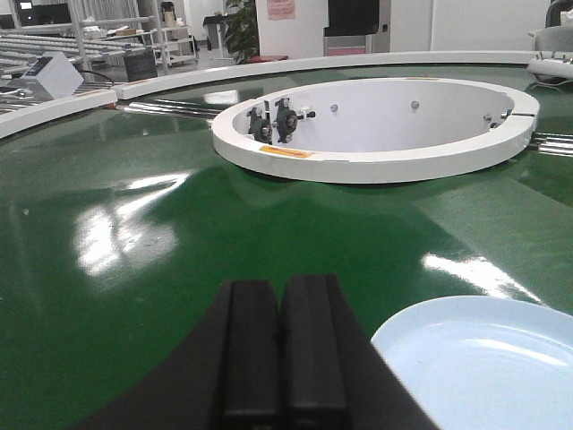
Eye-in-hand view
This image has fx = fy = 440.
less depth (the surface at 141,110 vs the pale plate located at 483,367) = the pale plate located at 483,367
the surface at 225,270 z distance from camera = 0.435 meters
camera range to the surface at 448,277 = 0.397 meters
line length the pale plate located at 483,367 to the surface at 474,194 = 0.294 meters
